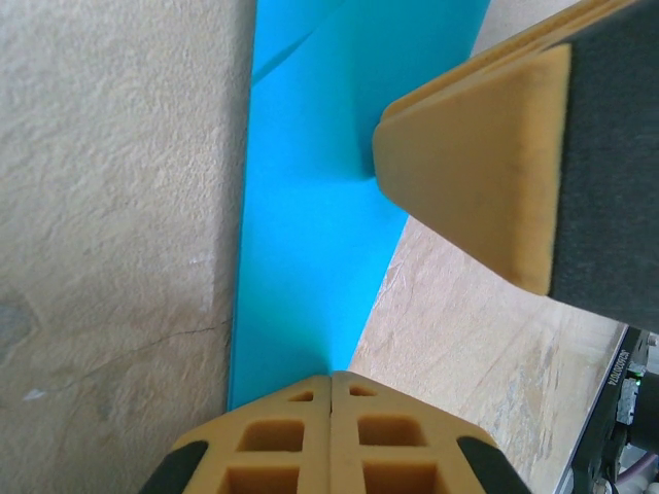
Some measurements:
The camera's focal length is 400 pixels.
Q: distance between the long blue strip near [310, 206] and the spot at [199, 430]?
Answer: 45 millimetres
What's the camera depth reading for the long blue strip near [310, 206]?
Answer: 81 millimetres
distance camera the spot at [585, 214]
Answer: 56 millimetres
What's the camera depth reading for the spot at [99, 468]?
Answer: 63 millimetres
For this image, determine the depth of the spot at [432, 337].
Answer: 129 millimetres
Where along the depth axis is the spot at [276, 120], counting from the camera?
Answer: 74 millimetres
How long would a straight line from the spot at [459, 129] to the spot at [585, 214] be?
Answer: 22 millimetres
